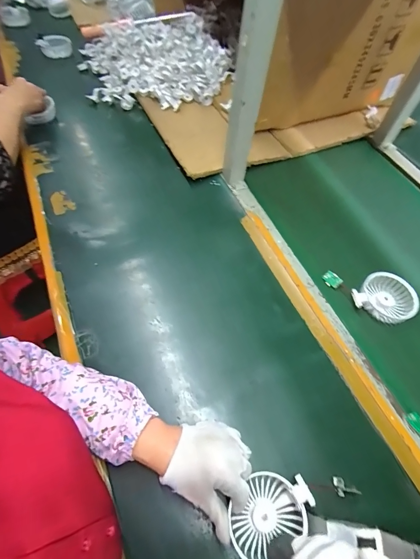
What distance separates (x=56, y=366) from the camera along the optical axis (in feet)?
1.265

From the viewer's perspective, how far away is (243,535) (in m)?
0.349

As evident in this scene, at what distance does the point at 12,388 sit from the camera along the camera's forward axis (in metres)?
0.271

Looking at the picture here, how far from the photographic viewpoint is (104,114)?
77.1cm

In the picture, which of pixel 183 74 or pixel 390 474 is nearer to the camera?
pixel 390 474

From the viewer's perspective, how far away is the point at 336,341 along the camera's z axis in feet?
1.606

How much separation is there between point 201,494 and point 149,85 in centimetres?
88.9

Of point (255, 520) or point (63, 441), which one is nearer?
point (63, 441)

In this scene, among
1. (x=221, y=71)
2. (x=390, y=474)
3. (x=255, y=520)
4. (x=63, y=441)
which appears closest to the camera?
(x=63, y=441)

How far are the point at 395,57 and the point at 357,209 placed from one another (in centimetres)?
36.8

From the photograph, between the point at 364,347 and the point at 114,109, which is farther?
the point at 364,347

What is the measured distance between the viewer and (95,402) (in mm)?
368

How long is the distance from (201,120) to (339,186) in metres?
0.411

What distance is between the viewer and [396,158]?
0.779 metres

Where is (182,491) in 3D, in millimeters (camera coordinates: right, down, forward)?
(-31, 241, 339)

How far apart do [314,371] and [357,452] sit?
116 millimetres

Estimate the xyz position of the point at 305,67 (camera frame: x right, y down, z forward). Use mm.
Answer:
(208, -463, 650)

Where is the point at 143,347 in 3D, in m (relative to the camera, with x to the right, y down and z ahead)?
(-0.104, 0.107, 0.469)

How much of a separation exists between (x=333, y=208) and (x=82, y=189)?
635 mm

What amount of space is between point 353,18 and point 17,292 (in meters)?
1.068

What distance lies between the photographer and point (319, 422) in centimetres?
42.8

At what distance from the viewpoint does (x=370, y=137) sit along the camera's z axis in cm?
79.1

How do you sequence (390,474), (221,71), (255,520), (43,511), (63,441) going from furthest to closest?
(221,71), (390,474), (255,520), (63,441), (43,511)
